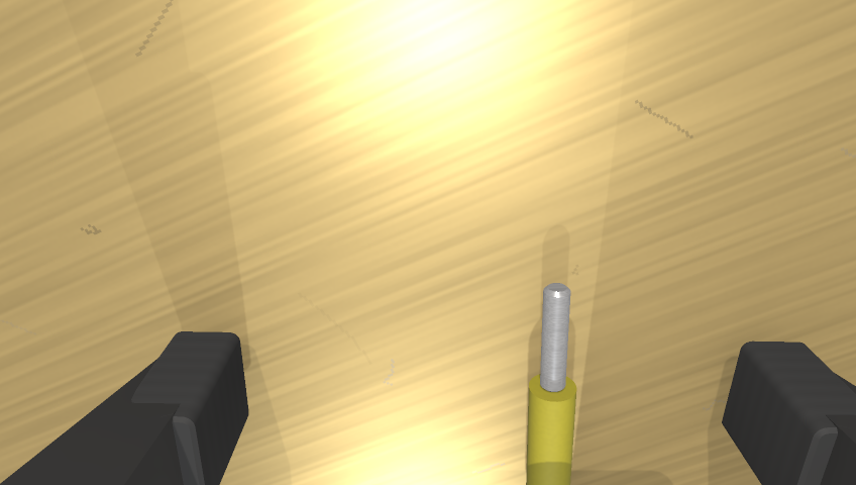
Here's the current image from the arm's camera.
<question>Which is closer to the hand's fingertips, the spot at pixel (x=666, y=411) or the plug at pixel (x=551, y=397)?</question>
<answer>The plug at pixel (x=551, y=397).</answer>
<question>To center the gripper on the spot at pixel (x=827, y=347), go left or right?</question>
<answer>Right.</answer>
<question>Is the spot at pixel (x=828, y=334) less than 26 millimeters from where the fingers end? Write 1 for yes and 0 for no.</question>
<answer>0</answer>
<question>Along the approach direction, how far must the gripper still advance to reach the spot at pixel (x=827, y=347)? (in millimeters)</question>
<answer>5 millimeters.</answer>
